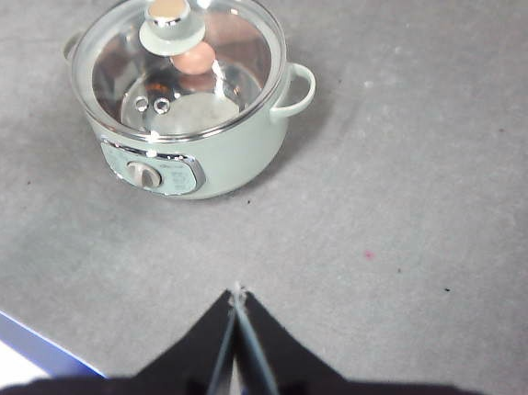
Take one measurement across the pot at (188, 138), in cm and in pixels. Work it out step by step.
True size ≈ 24.2 cm
Opposite edges: (100, 147), (281, 26)
Apparent size = √((281 − 100)² + (147 − 26)²) = 218 px
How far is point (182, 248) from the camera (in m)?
0.504
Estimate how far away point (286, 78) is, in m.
0.450
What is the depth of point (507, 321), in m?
0.438
